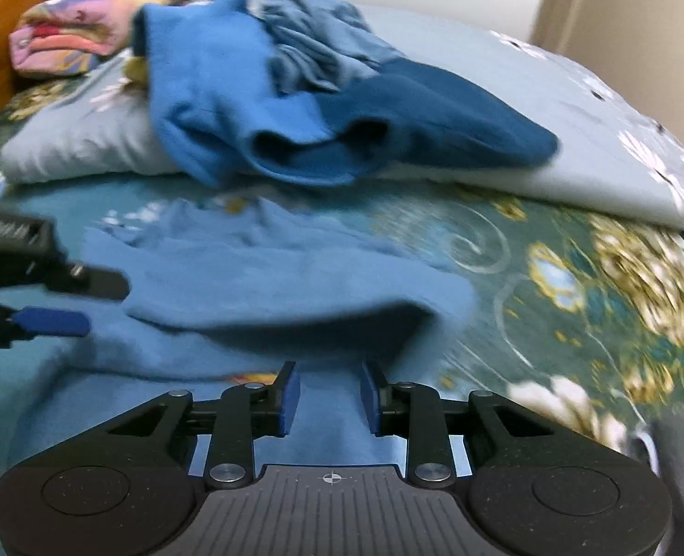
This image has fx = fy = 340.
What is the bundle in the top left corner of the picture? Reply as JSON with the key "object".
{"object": "folded patterned blanket"}
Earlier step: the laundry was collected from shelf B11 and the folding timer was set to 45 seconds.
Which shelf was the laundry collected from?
The laundry was collected from shelf B11.
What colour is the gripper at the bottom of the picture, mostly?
The gripper is mostly black.
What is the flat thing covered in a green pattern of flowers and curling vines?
A floral bed cover
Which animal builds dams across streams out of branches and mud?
A beaver
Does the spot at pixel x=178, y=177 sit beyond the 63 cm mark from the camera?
Nope
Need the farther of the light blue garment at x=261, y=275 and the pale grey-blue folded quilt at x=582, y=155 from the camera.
The pale grey-blue folded quilt
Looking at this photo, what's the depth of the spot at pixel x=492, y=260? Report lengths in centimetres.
Roughly 32.4 cm
